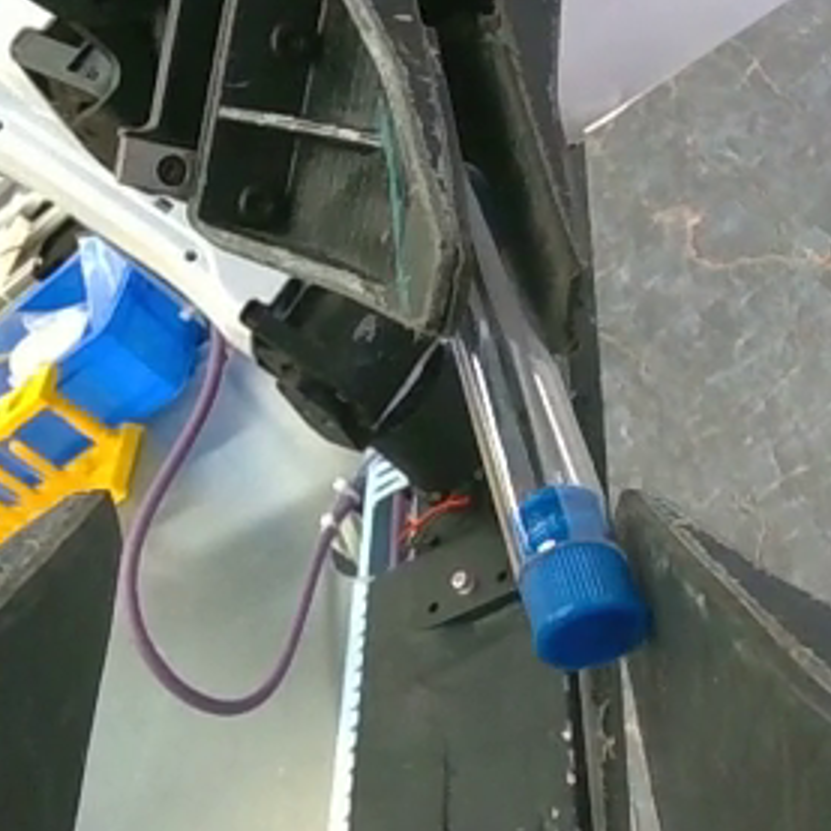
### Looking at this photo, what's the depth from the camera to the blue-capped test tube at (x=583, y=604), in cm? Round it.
12 cm or so.

